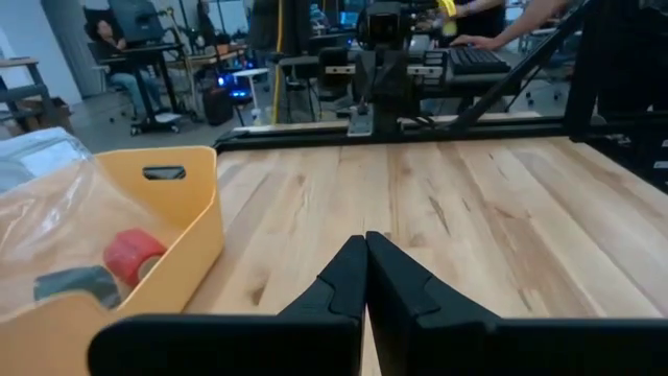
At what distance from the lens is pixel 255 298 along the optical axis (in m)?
0.33

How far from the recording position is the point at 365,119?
72.7 cm

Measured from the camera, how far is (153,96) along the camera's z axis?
3.85 m

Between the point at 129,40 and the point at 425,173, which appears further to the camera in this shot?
the point at 129,40

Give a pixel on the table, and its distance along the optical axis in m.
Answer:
(148,49), 3.591 m

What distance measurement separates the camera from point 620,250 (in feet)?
1.11

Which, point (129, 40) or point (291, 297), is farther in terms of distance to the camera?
point (129, 40)

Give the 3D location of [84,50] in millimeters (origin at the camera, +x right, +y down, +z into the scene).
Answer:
(-3363, -1872, 4448)

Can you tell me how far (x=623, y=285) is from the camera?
0.984 feet

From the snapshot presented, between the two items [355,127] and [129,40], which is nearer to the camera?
[355,127]

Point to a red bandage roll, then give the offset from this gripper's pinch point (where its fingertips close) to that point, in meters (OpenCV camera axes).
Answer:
(133, 254), offset (-0.218, 0.045, 0.234)

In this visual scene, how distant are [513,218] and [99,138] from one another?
4263 millimetres

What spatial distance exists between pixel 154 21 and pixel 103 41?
21.73 inches

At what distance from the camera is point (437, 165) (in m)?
0.54

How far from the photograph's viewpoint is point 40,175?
1.158 ft

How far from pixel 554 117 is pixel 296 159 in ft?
1.70

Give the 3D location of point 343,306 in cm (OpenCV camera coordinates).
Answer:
(0.1, 2.1, 6.0)

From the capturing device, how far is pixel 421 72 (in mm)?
494

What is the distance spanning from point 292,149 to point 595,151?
516mm

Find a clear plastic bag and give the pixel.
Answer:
[47, 204]
